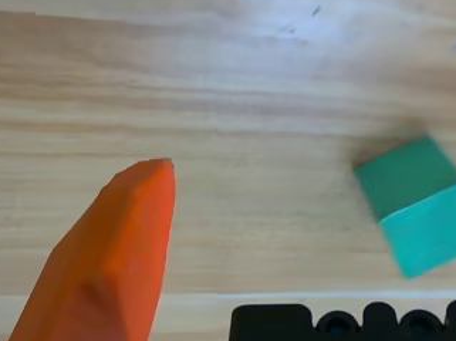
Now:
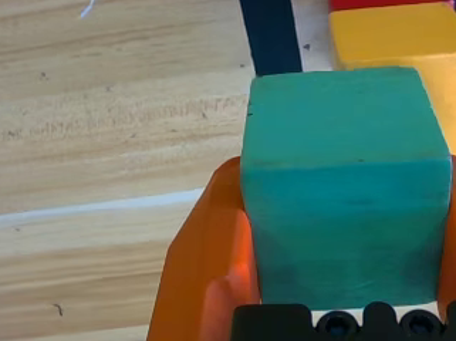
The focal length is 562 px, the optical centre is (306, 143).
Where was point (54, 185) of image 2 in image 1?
[348, 272]
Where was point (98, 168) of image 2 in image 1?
[392, 263]
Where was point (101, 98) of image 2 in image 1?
hidden
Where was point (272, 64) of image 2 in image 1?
out of view
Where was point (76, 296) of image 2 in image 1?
out of view
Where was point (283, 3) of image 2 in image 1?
out of view
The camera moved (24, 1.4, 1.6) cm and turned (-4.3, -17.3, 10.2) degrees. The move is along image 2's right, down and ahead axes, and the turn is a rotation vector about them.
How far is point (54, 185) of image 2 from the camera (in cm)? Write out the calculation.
Same point in image 1: (348, 272)
Lens distortion: small
Without the rotation = (348, 272) rotated by (4.3, 17.3, -10.2) degrees = (546, 211)
Parallax in x = 546 - 54 = 492 px
Pixels from centre = 546 - 306 = 240 px
Depth = (focal length × move right - pixels from centre × move ahead) / parallax = (562 × 24 - 240 × 1.6) / 492 = (13488 - 384) / 492 = 13104 / 492 = 26.6 cm
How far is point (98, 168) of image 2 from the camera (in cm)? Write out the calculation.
Same point in image 1: (392, 263)
Lens distortion: small
Without the rotation = (392, 263) rotated by (4.3, 17.3, -10.2) degrees = (596, 195)
Parallax in x = 596 - 98 = 498 px
Pixels from centre = 596 - 306 = 290 px
Depth = (focal length × move right - pixels from centre × move ahead) / parallax = (562 × 24 - 290 × 1.6) / 498 = (13488 - 464) / 498 = 13024 / 498 = 26.2 cm
